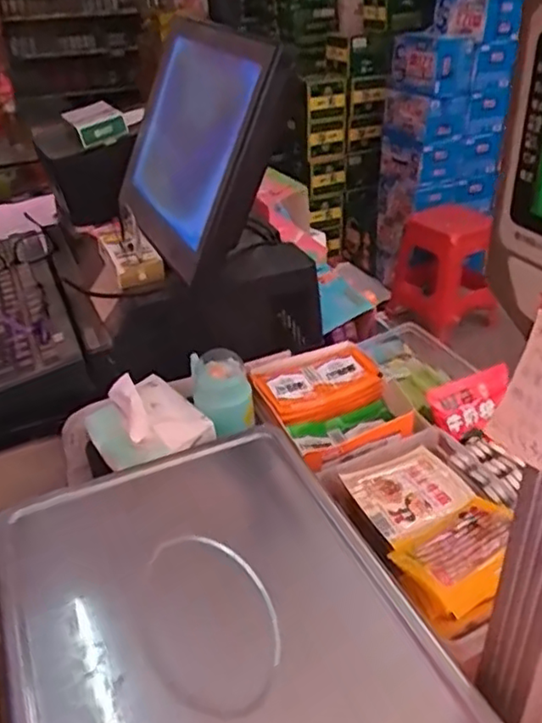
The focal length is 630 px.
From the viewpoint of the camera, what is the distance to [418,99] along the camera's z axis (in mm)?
2512

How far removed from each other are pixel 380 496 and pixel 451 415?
175 millimetres

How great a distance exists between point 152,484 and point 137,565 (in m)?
0.081

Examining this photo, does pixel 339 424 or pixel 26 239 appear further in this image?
pixel 26 239

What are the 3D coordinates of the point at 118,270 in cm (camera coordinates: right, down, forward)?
(-16.3, -9.8, 67.5)

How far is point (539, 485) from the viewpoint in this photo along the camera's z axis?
12.79 inches

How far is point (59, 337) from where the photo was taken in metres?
0.689

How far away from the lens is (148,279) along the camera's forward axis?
27.73 inches

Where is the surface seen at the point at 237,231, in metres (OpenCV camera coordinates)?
(-0.034, -0.132, 0.638)

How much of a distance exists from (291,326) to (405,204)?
2062 mm

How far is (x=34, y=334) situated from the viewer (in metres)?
0.662

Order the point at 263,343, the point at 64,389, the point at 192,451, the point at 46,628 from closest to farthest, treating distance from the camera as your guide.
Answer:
1. the point at 46,628
2. the point at 192,451
3. the point at 64,389
4. the point at 263,343

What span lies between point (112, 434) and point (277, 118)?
1.133 feet

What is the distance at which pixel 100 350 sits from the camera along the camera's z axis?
67.1 cm

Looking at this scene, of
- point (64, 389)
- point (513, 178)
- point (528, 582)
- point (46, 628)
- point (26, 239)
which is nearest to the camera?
point (513, 178)

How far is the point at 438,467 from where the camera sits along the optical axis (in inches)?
23.85

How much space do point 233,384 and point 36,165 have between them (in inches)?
66.28

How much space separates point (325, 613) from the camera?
503 mm

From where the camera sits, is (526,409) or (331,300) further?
(331,300)

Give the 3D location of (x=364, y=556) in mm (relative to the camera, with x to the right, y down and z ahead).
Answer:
(75, 156, 515)

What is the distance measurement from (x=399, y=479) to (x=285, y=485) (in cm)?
11.3

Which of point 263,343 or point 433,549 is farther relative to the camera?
point 263,343

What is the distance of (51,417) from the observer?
684 mm
